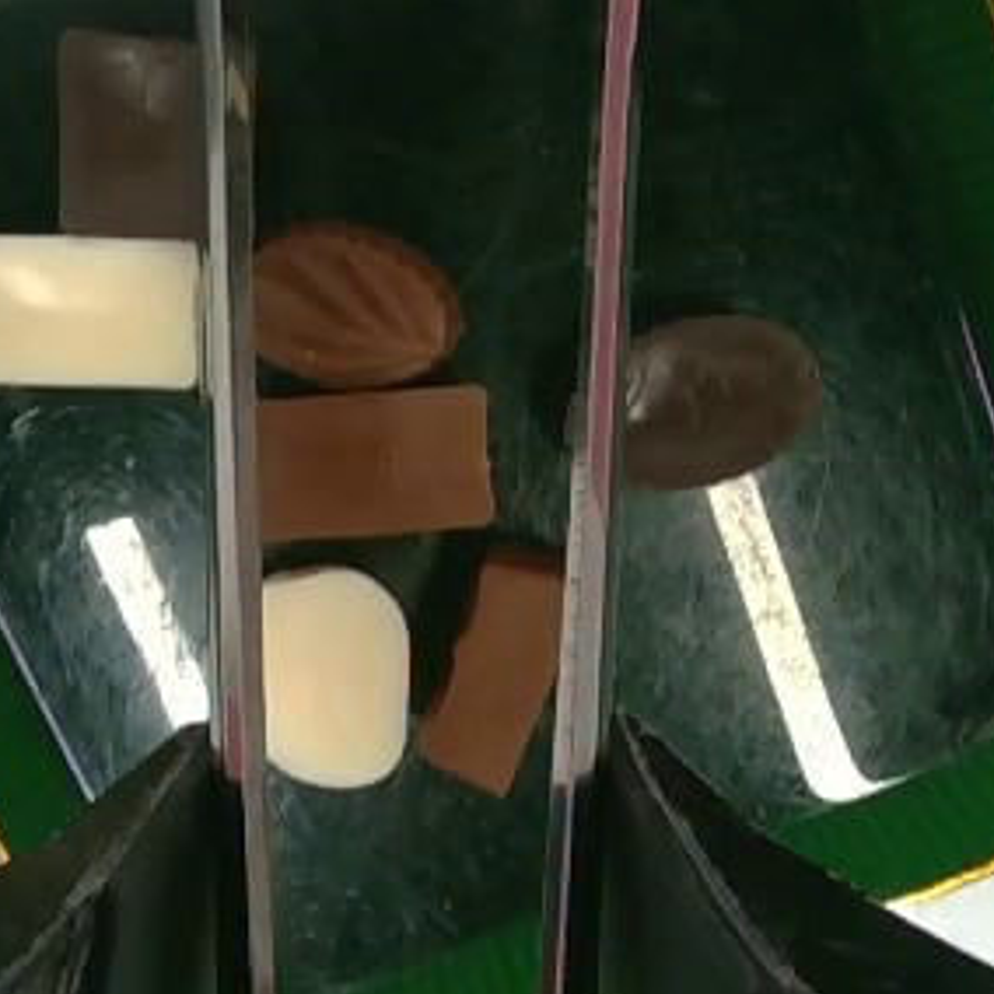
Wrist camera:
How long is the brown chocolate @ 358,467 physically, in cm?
3.3 cm
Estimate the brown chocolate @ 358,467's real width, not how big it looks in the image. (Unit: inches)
0.8 in
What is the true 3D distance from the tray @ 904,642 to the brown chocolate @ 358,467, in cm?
9.8 cm
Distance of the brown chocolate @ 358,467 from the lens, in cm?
20.1 cm
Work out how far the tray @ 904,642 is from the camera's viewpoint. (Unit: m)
0.229 m
